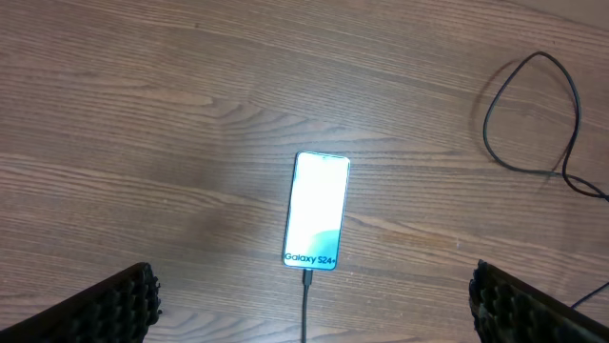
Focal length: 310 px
So how far away from us is point [429, 70] in this picture? A rough figure will do.
I'd say 467 millimetres.
distance from camera to point [481, 112]? A rough figure will do.
Close to 479 millimetres.
Point [523, 328] — depth? A rough figure will do.
Somewhere near 73 millimetres.
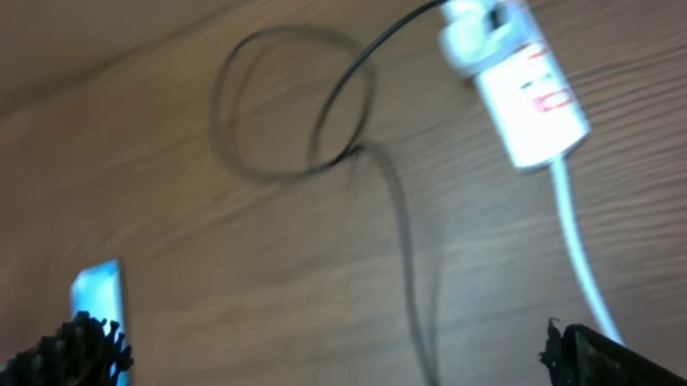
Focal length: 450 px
So how far away from us is point [385, 313] in this picture? A rough figure will do.
I'd say 442 millimetres.
distance from camera to point [497, 270]? A rough figure will do.
Close to 413 millimetres.
Point [130, 206] — depth? A rough figure will do.
Somewhere near 589 millimetres.
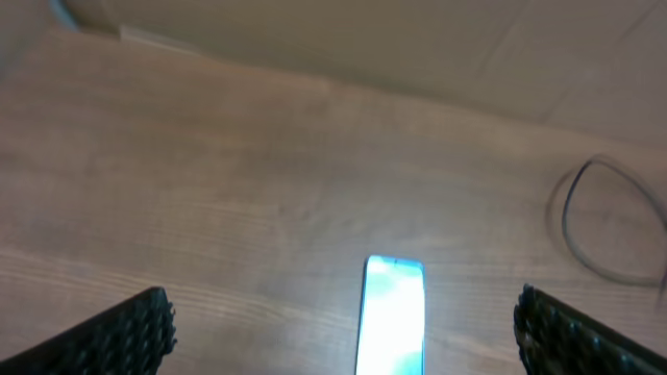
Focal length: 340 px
So how far away from us is point [22, 178] in this picture? A rough figure will do.
I'd say 449 millimetres.
distance from camera to point [45, 335]? A rough figure will do.
Close to 367 millimetres.
Point [583, 154] — depth? A rough figure will do.
Somewhere near 560 millimetres.
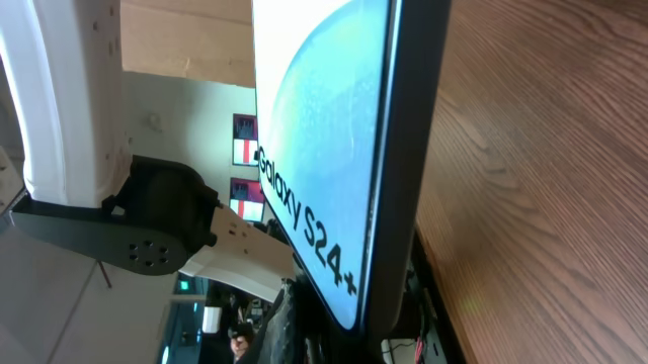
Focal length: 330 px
So how far away from us is point [175, 66] in this picture? A rough figure will do.
I'd say 762 millimetres.
distance from camera to point [479, 212]? A rough figure will do.
Close to 397 millimetres.
Point [426, 282] — depth? A rough figure will do.
Somewhere near 481 millimetres.
